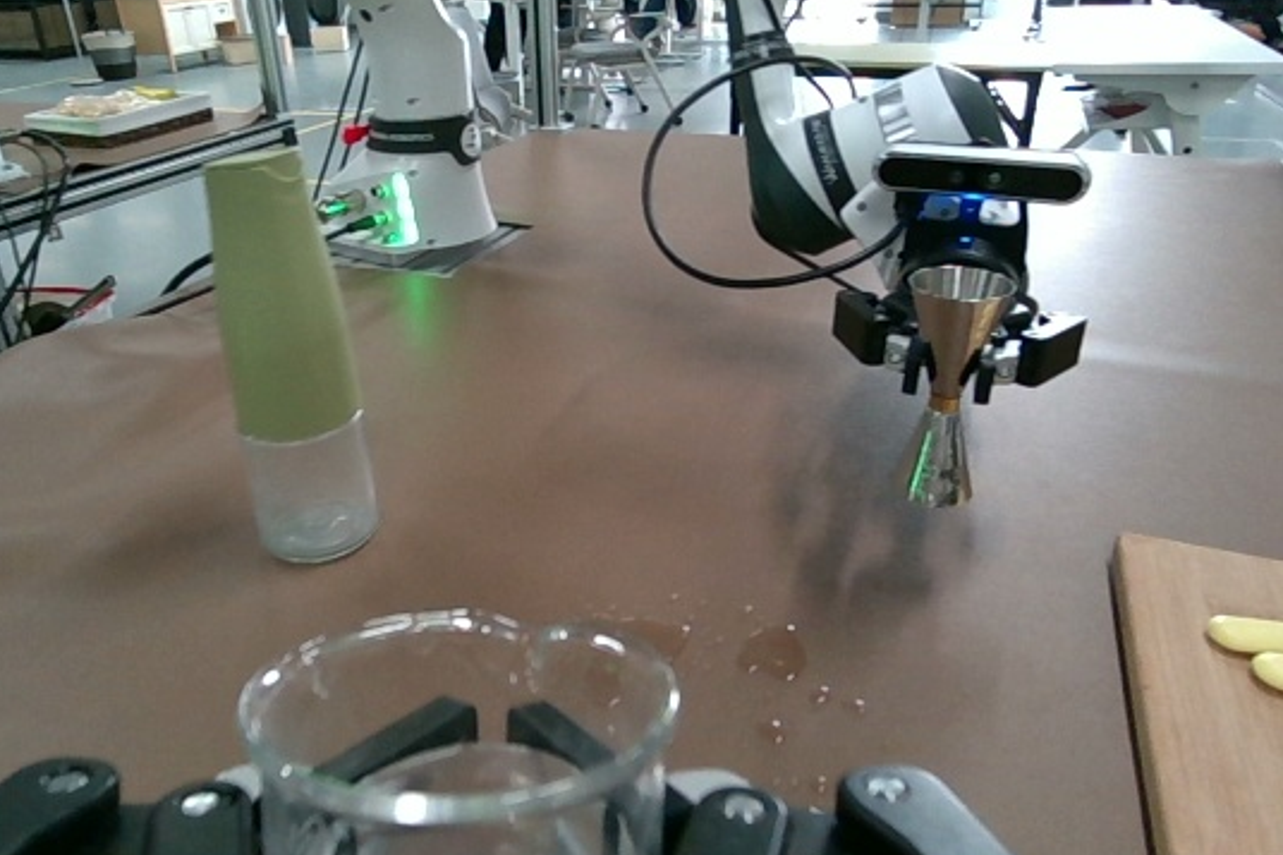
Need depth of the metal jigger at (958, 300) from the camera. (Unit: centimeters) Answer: 45.1 centimeters
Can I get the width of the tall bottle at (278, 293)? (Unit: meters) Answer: 0.066 meters
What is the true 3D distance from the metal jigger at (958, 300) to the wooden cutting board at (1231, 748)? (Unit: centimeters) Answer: 22.1 centimeters
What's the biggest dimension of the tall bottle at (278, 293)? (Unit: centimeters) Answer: 23.3 centimeters
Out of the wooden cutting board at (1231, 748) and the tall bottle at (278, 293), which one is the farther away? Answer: the tall bottle
